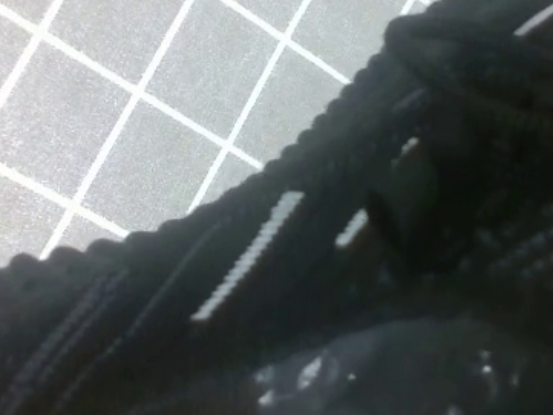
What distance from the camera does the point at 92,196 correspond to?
0.344m

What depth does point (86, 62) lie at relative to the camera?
1.120ft

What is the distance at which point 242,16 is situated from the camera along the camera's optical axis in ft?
1.184

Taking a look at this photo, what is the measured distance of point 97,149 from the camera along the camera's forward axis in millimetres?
344

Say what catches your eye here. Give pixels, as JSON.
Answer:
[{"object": "shoe", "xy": [311, 224]}]

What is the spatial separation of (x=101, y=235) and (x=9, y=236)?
0.105 ft

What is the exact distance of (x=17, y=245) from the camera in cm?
33.5

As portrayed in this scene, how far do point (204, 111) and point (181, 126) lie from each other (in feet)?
0.036

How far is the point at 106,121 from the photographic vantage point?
1.131 ft

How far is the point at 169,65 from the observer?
0.352 meters

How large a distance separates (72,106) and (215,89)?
2.13 inches

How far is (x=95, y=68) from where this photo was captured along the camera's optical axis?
1.124 feet

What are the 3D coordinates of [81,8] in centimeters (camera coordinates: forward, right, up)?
(34.0, -7.0, 7.2)

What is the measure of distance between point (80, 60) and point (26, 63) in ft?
0.061

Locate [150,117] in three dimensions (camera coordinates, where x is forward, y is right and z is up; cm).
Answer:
(35.0, -4.7, 3.4)
